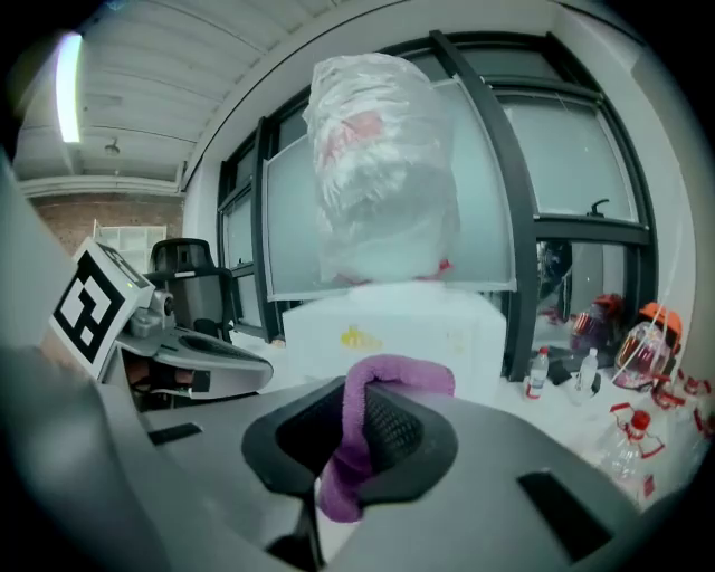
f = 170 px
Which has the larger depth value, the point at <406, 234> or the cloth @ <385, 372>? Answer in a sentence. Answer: The point at <406, 234>, it's more distant.
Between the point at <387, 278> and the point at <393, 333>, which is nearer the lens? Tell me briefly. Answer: The point at <393, 333>, I think.
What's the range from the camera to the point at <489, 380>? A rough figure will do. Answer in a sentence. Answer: I'd say 13 cm.
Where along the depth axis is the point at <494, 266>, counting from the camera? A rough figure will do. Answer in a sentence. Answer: The depth is 62 cm.
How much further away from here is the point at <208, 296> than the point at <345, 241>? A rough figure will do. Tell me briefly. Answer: 48 cm behind.
